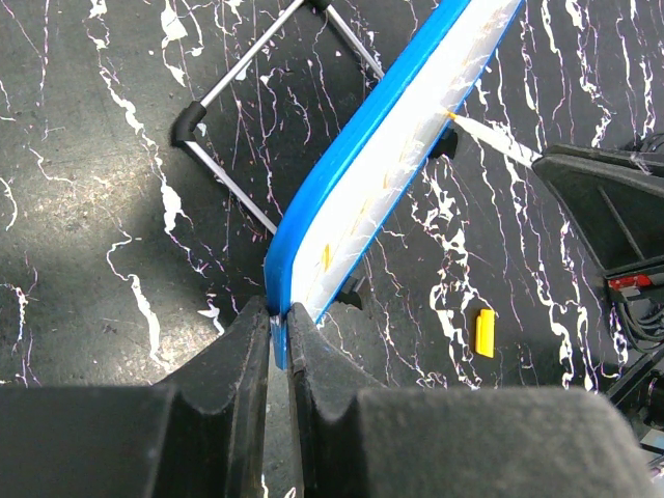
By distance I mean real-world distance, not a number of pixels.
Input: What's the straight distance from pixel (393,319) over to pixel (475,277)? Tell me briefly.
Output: About 10.0 cm apart.
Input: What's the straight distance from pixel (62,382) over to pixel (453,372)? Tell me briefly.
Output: About 30.4 cm apart.
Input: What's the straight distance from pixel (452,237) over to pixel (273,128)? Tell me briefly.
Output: About 18.6 cm apart.
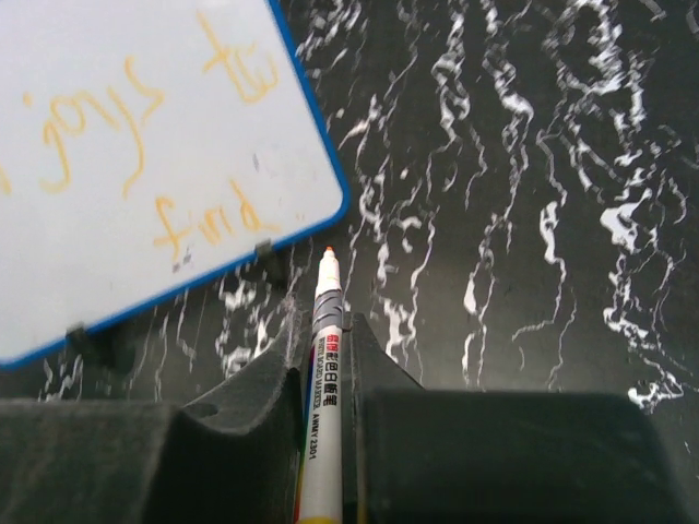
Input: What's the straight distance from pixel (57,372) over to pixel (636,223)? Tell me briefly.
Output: About 46.3 cm apart.
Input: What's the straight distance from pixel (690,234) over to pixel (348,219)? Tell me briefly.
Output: About 26.0 cm apart.
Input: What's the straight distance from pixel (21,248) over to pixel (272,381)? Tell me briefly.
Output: About 30.7 cm apart.
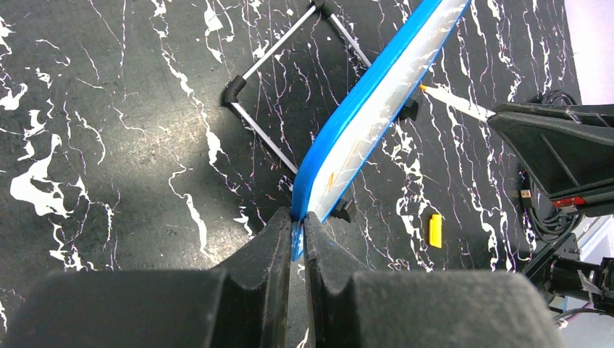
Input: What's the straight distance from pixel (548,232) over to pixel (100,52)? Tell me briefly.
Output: About 67.4 cm apart.
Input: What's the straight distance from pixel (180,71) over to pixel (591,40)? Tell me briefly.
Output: About 76.5 cm apart.
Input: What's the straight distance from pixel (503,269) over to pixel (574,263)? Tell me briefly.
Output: About 13.9 cm apart.
